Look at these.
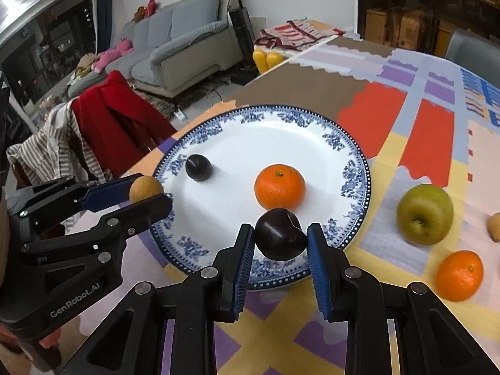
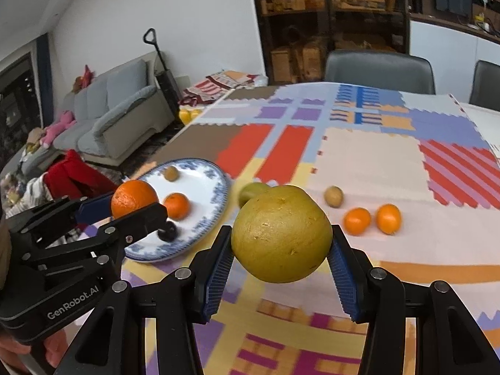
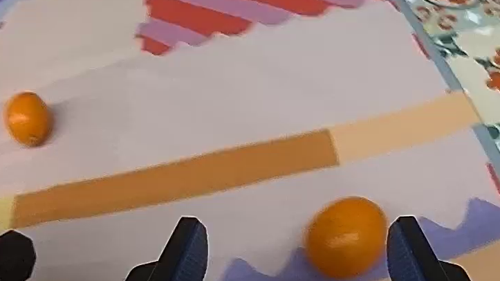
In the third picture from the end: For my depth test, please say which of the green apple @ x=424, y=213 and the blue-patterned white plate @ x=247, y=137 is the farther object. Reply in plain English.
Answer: The blue-patterned white plate is more distant.
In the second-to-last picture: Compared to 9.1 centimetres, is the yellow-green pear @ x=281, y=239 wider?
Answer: nope
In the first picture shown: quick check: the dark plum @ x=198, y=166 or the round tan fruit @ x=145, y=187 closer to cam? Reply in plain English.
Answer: That would be the round tan fruit.
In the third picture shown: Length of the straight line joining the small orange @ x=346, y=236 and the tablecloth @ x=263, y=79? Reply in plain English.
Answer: Somewhere around 12.6 centimetres.
